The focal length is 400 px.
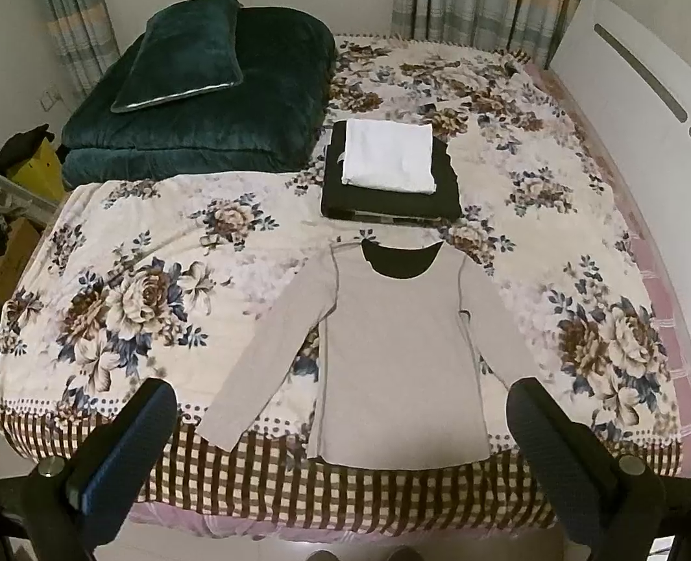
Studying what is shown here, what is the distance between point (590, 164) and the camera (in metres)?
1.115

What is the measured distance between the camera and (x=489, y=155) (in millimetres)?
1105

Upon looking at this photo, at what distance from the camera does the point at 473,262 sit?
2.941 feet

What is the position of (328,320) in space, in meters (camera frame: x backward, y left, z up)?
(-0.824, 0.035, -0.083)

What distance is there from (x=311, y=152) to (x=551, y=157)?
2.484 feet

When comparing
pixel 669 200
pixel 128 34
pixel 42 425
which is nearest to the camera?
pixel 42 425

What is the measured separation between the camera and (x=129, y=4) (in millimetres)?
1615

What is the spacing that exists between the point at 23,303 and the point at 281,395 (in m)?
0.777

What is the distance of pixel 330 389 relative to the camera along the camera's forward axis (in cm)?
75.0

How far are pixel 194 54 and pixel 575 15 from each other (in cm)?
166.4

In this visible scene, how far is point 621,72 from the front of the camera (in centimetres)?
109.5

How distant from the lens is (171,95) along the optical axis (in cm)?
102.3

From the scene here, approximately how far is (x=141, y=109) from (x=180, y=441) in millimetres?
967

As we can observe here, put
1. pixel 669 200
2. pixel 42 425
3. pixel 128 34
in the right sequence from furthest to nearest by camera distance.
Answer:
pixel 128 34
pixel 669 200
pixel 42 425

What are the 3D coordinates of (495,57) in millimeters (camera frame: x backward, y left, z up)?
(-1492, -674, 989)

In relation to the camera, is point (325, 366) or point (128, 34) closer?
point (325, 366)

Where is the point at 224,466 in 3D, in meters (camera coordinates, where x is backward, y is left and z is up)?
(-0.663, 0.224, -0.348)

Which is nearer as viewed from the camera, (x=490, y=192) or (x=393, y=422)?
(x=393, y=422)

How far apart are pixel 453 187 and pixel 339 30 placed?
1.398 meters

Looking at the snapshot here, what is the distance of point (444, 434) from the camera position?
70.0cm

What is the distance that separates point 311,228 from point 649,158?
3.739 ft

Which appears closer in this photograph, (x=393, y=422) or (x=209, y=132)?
(x=393, y=422)

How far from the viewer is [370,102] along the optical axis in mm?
1265
